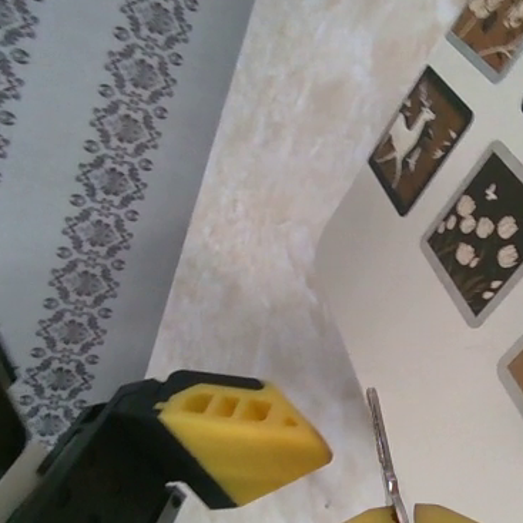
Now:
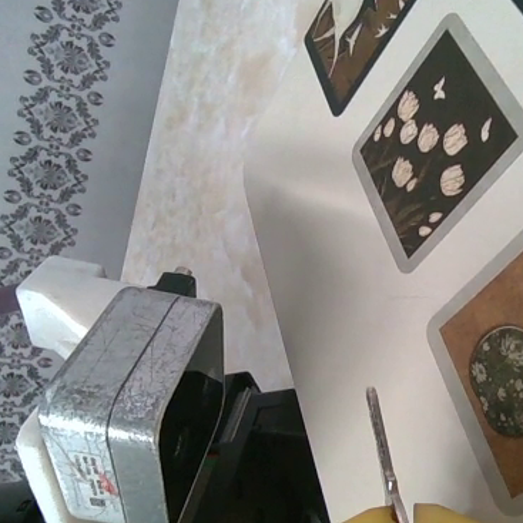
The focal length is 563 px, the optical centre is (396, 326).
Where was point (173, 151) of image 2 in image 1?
[235, 165]
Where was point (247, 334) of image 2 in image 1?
[309, 337]
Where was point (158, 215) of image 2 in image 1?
[217, 224]
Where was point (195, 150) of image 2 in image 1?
[260, 165]
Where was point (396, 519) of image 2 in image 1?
on the gripper
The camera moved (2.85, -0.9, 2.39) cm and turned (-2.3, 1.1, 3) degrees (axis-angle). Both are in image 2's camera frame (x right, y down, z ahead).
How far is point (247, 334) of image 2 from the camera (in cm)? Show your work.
In image 1: (309, 337)
Lens distortion: small
Without the rotation = (309, 337) rotated by (2.3, -1.1, -3) degrees = (298, 319)
Disparity in x = 298 - 247 = 51 px
Pixels from centre = 298 - 396 = -98 px
Depth = (focal length * move right - pixels from centre * move ahead) / disparity = (563 * 2.85 - (-98) * 2.39) / 51 = (1604.55 - (-234.22)) / 51 = 1838.77 / 51 = 36.1 cm
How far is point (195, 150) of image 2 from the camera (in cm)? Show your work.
In image 1: (260, 165)
Lens distortion: small
Without the rotation = (260, 165) rotated by (2.3, -1.1, -3) degrees = (238, 147)
Disparity in x = 238 - 195 = 43 px
Pixels from centre = 238 - 396 = -158 px
Depth = (focal length * move right - pixels from centre * move ahead) / disparity = (563 * 2.85 - (-158) * 2.39) / 43 = (1604.55 - (-377.62)) / 43 = 1982.17 / 43 = 46.1 cm
